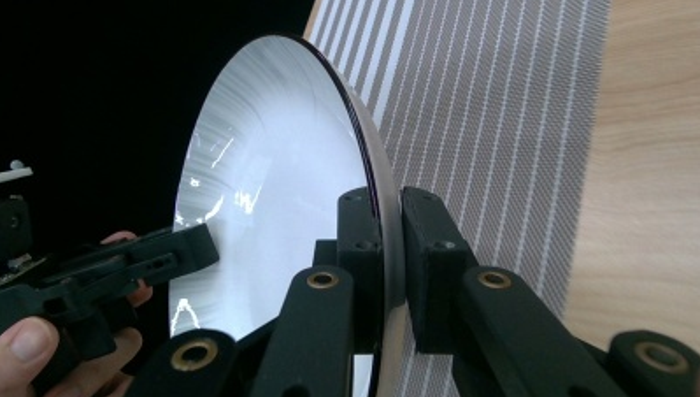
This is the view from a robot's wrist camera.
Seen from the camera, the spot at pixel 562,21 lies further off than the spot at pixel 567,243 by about 0.041 m.
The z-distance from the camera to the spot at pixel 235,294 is 0.206 m.
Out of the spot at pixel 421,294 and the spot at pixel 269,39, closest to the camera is the spot at pixel 421,294.
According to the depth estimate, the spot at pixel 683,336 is 0.147 m from the camera.
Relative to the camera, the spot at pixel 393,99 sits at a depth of 0.307 m.
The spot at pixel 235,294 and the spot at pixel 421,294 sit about 0.154 m from each other.
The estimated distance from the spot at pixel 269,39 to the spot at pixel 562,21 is 0.184 m.
